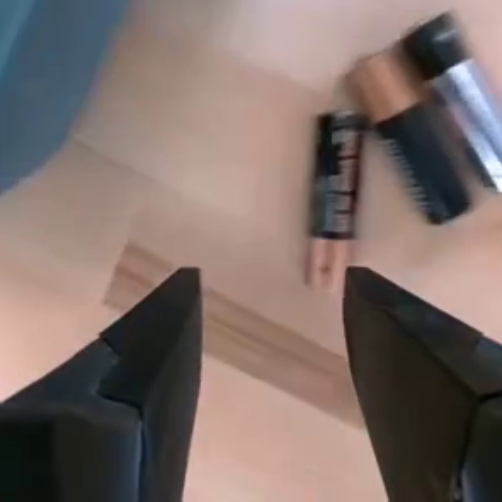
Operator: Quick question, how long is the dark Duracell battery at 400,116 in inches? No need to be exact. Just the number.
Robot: 2
